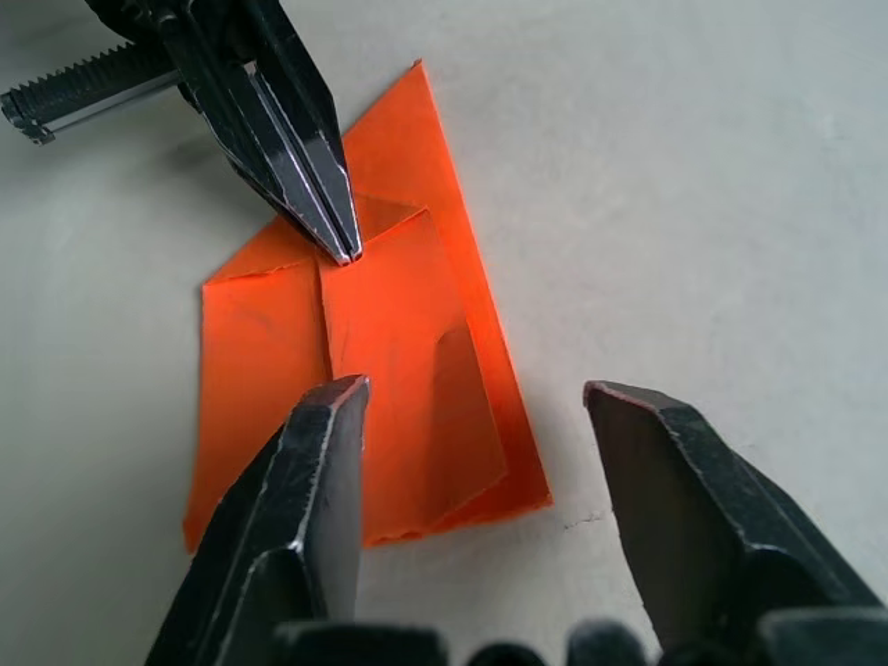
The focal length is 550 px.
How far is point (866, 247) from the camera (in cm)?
12.7
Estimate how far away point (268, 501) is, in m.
0.062
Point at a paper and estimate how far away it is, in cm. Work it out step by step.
Location: (405, 318)
Edges: (201, 368), (486, 284)
Span in the image = √((486 - 201)² + (368 - 284)²) = 297 px
Physical span ≈ 7.4 cm
Depth = focal length × physical span / span in the image = 550 × 7.4 / 297 = 13.7 cm
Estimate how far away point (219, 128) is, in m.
0.129
